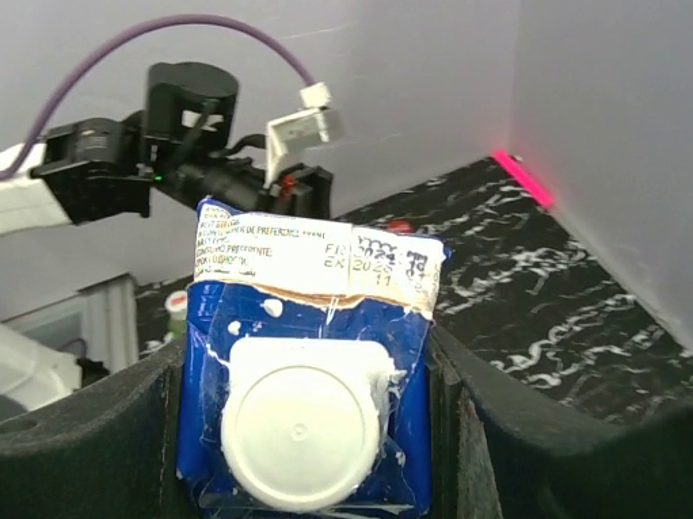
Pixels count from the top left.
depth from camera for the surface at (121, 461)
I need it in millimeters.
Estimated at 78mm.
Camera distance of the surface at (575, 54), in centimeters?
The depth is 74.9cm.
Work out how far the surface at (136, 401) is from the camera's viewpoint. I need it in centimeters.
Depth: 8.5cm.
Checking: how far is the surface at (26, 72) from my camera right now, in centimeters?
Somewhere near 65.2cm.
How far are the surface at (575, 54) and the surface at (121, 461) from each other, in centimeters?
Around 82.4cm, point to point.
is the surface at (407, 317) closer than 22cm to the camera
Yes
